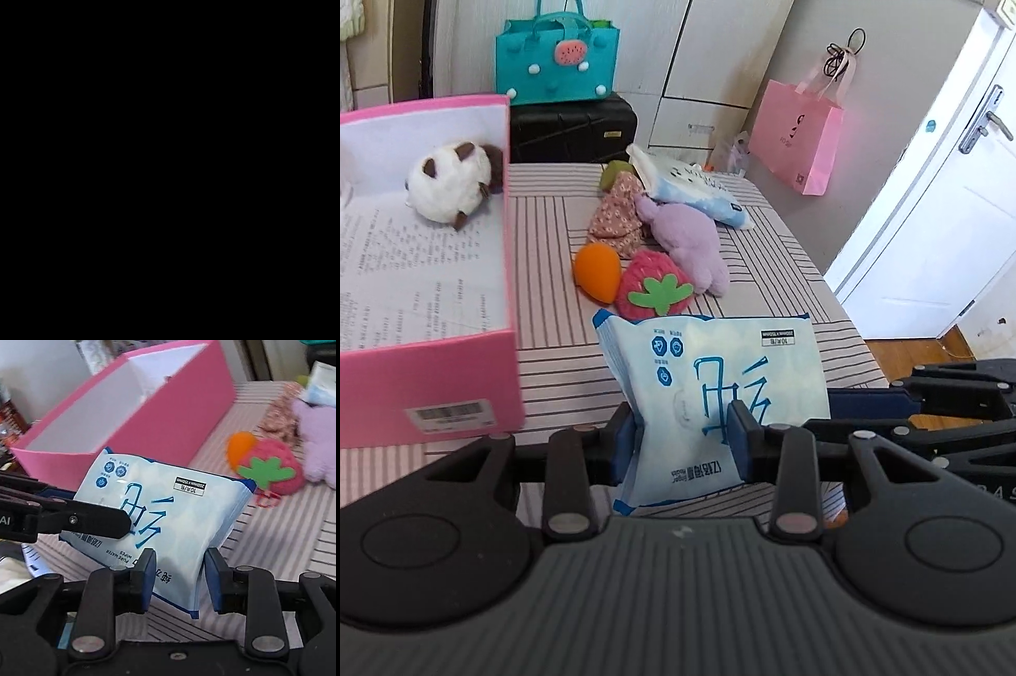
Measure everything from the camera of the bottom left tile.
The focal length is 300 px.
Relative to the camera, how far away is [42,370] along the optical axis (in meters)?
1.39

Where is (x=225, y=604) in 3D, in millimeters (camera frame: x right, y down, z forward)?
(19, 33, 99)

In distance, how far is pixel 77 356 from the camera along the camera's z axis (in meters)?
1.50

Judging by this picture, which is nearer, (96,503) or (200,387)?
(96,503)

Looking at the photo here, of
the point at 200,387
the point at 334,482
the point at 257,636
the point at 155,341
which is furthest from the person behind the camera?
the point at 155,341

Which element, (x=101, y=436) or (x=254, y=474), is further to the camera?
(x=101, y=436)

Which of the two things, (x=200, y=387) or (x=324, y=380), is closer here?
(x=324, y=380)

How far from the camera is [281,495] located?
291 millimetres

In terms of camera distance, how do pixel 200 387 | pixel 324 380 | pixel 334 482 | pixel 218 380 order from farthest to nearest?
pixel 218 380, pixel 200 387, pixel 324 380, pixel 334 482

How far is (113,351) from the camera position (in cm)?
105.4

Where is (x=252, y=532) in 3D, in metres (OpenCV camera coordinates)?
(0.078, 0.023, 0.277)

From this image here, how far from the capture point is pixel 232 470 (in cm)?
33.5

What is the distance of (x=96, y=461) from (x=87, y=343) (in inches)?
37.72

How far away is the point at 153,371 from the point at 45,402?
3.891ft

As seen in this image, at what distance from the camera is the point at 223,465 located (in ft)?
1.18

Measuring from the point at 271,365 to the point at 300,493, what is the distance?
1.03 m

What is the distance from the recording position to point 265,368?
1.27 metres

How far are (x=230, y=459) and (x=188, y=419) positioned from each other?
0.08m

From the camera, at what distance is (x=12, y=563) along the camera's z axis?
0.80 m

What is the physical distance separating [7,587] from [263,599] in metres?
0.80

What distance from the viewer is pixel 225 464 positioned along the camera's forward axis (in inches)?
14.12

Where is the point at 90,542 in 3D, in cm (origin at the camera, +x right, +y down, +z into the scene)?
(-5.1, 2.3, 19.8)

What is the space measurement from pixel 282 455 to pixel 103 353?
96.2 centimetres
